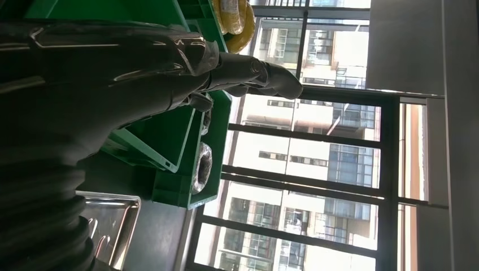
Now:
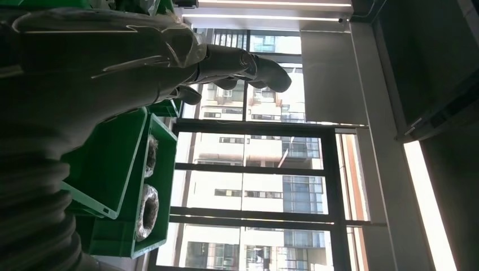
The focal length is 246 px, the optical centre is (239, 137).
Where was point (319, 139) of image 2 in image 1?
[378, 108]
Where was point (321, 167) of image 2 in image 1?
[376, 139]
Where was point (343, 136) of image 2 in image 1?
[408, 106]
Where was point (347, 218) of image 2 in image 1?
[400, 195]
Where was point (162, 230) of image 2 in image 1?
[214, 186]
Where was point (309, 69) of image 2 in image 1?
[377, 27]
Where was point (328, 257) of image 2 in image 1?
[372, 230]
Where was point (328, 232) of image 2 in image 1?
[376, 207]
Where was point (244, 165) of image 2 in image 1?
[292, 130]
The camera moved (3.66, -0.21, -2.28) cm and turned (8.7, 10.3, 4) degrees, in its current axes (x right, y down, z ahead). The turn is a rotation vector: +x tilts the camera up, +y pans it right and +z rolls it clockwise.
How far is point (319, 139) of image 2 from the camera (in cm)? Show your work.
Match in image 1: (378, 108)
Lens distortion: small
Without the rotation = (378, 108) rotated by (-8.7, -10.3, -4) degrees = (323, 139)
Disparity in x = 323 - 319 = 4 px, too small to triangulate
Depth ≈ 239.8 cm
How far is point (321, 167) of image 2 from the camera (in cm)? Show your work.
Match in image 1: (376, 139)
Lens distortion: small
Without the rotation = (376, 139) rotated by (-8.7, -10.3, -4) degrees = (325, 168)
Disparity in x = 325 - 321 = 4 px, too small to triangulate
Depth ≈ 232.9 cm
